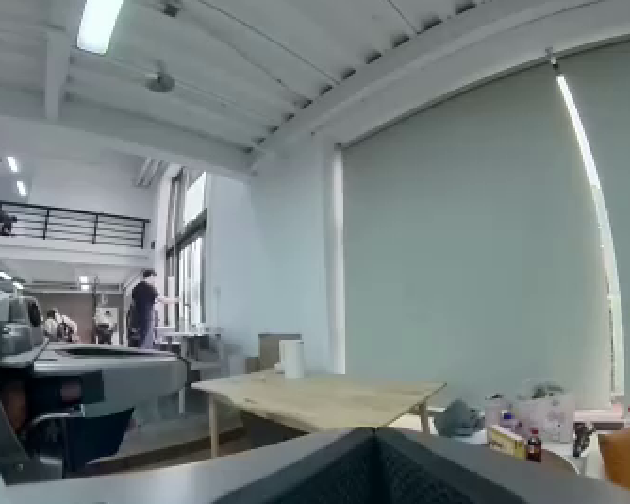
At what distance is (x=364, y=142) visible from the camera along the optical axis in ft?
7.616

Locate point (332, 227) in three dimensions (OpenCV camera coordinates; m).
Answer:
(0.140, -0.198, 2.304)

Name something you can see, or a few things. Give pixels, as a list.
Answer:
- book (504, 440)

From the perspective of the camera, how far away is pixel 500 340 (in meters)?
1.317

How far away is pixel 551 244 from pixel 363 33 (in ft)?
5.897

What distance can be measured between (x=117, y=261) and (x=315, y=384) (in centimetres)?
807.3

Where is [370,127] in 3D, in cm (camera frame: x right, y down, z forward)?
(41.8, -101.5, 223.2)

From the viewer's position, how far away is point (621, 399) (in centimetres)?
79.2

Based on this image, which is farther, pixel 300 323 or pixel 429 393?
pixel 300 323

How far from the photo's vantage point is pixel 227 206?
3.781 meters

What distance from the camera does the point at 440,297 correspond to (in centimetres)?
163.3

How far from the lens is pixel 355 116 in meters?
2.195

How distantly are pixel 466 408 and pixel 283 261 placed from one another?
1.888m

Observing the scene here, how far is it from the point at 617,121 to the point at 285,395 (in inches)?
89.31

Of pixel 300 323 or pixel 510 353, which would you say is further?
pixel 300 323

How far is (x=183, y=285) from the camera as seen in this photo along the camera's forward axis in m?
5.955

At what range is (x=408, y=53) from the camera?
1709mm
